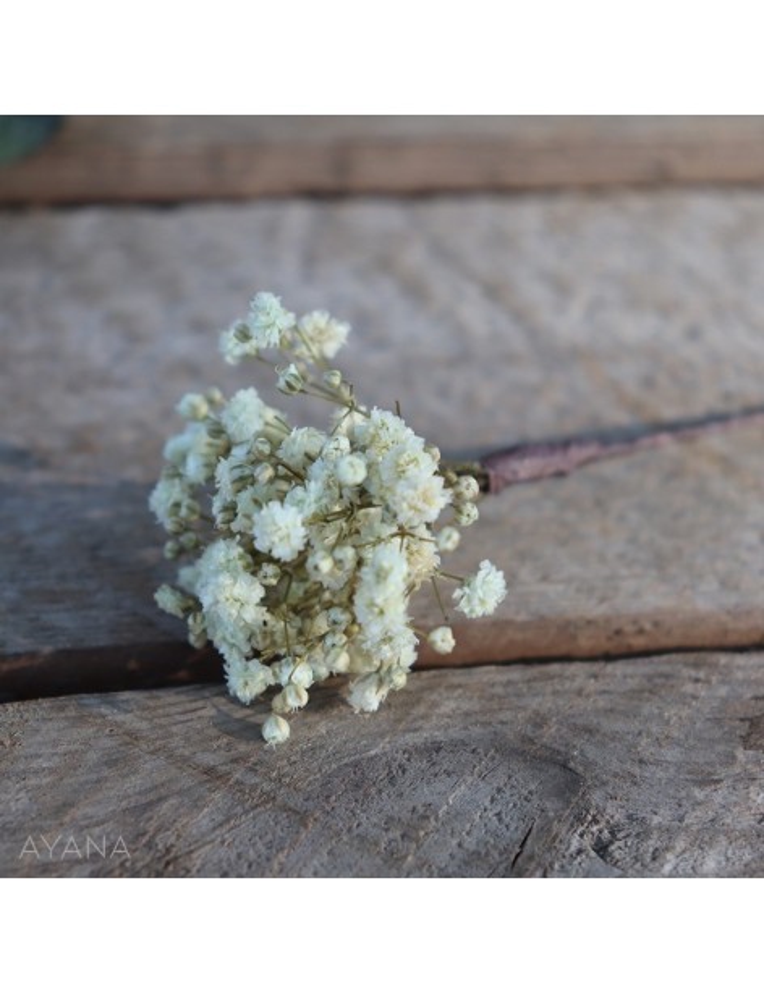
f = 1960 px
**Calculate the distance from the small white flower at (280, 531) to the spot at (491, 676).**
~3.5 cm

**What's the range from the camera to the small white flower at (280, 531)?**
~21.0 cm

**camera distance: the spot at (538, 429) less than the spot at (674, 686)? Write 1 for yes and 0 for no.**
0

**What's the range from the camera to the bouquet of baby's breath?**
~21.4 cm

